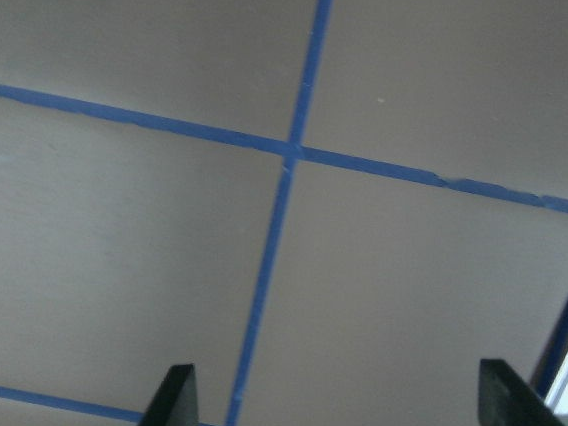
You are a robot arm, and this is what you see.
Q1. How far off is the point at (68, 349) from whoever took this picture, in cm?
A1. 37.7

Q2. Of the point at (227, 58) and the point at (27, 374), which lies nearer to the camera?
A2. point at (227, 58)

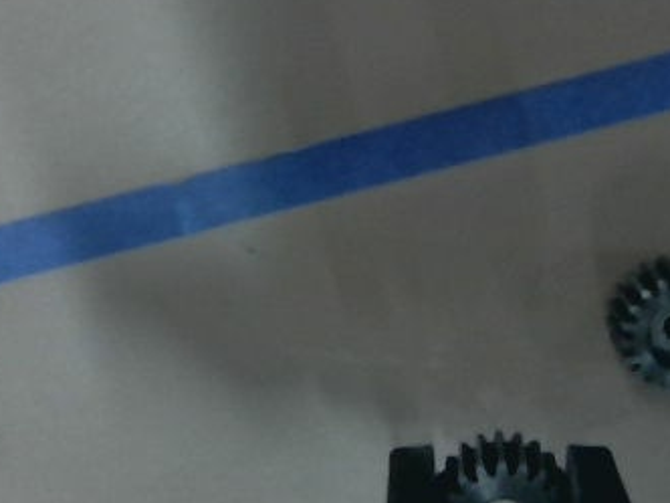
Q3. How far off is the point at (122, 491) from whoever took this picture, in cm?
A3. 18.2

